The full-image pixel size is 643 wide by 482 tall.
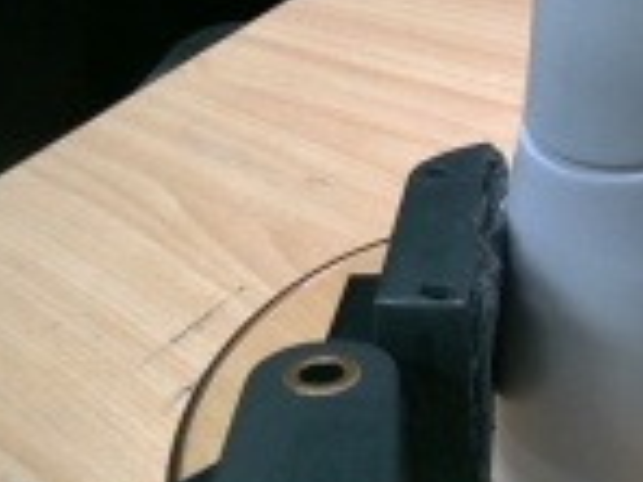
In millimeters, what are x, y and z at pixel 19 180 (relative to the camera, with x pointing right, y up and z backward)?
(-119, 26, -415)

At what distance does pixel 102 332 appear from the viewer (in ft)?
1.059

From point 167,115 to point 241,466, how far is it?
0.373 meters

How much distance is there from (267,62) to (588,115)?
1.224 ft

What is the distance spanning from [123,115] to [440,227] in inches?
14.39

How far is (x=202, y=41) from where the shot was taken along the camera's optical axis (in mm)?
1576

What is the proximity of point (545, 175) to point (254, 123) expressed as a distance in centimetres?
32.5

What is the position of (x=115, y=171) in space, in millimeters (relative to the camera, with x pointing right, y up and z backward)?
(-79, 28, -400)

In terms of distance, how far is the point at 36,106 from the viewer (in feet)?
4.642

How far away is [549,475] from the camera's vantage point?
94 mm

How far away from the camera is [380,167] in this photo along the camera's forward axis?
1.167ft

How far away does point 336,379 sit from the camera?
74mm

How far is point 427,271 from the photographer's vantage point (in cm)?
8.0

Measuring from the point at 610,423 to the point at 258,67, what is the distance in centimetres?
37.1

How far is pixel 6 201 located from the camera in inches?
15.86

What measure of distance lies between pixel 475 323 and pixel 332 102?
331mm

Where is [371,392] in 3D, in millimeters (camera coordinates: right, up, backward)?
(4, -11, -70)

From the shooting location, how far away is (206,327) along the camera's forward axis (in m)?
0.311
